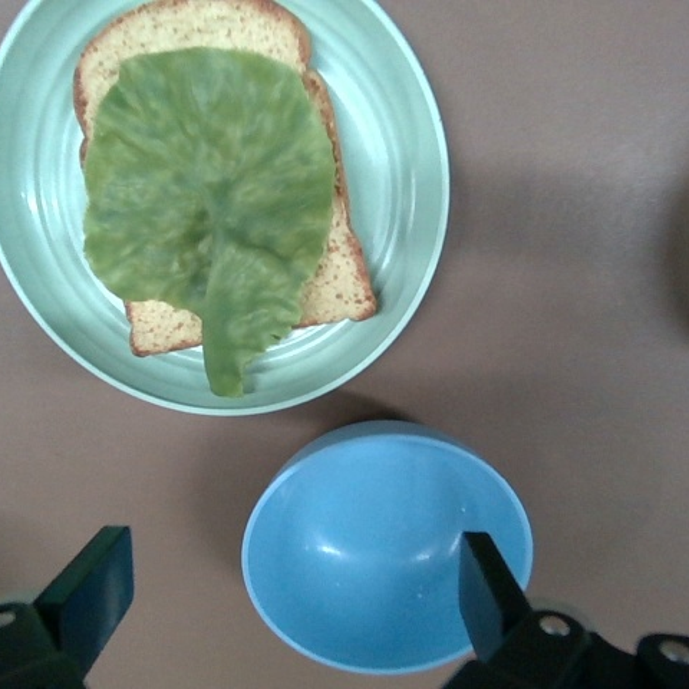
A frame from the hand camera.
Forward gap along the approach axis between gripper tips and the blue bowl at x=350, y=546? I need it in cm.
14 cm.

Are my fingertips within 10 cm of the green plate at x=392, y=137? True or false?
False.

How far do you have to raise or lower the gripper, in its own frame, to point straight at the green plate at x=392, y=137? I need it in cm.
Up: 15 cm.

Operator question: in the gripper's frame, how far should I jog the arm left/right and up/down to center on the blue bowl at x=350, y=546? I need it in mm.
Right: 21 mm, down: 60 mm.

